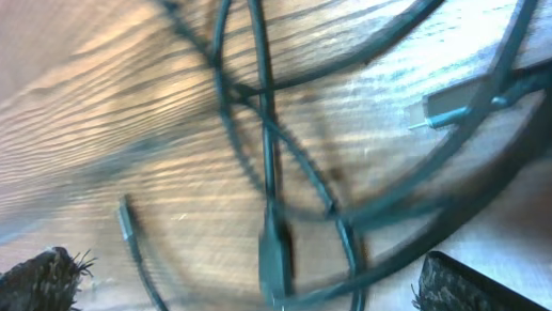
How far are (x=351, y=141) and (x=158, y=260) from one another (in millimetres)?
146

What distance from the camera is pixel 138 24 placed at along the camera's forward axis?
0.181 m

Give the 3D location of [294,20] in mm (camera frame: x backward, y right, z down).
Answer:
(-133, 7, -52)

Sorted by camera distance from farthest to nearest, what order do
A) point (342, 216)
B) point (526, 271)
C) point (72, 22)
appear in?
point (72, 22) > point (342, 216) > point (526, 271)

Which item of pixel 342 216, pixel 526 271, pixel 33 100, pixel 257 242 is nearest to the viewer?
pixel 526 271

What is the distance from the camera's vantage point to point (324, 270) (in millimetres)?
149

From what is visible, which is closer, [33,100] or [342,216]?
[342,216]

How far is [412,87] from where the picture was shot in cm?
11.6

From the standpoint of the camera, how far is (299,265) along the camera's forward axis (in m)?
0.155

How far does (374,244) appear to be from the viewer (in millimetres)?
135

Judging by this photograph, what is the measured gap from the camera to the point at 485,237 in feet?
0.376

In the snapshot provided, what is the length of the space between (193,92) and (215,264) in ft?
0.298

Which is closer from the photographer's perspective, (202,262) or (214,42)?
(214,42)

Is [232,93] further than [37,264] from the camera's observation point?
Yes

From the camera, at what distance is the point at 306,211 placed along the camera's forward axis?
0.484ft

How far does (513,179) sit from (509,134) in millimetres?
14

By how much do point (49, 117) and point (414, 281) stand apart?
268mm

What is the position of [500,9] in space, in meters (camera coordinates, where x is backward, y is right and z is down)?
(-0.100, 0.063, -0.042)

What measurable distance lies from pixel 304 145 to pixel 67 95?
188 millimetres

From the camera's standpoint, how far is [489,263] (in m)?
0.115

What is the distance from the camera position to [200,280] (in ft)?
0.635

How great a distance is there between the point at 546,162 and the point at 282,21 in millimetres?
98

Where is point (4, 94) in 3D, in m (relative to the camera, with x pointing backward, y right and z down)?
(-0.293, -0.245, -0.055)
